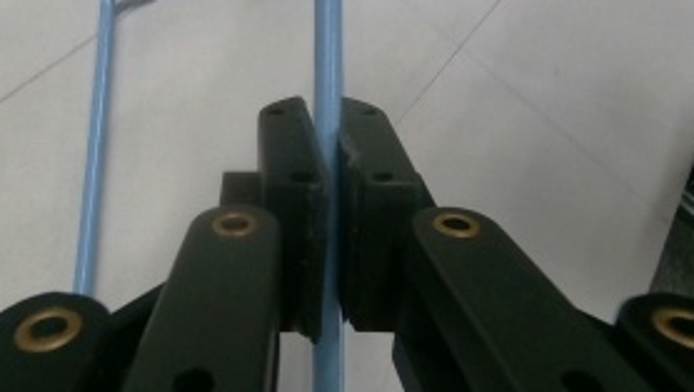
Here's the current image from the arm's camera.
For the spot at pixel (x=592, y=268) versus the spot at pixel (x=253, y=295), closer to the camera is the spot at pixel (x=253, y=295).
The depth of the spot at pixel (x=128, y=243) is 0.141m.
The spot at pixel (x=133, y=270) lies at roughly 0.139m from the camera.
The spot at pixel (x=345, y=293) sits 0.094m from the camera.
Looking through the camera, the spot at pixel (x=8, y=228) is about 0.130m away.
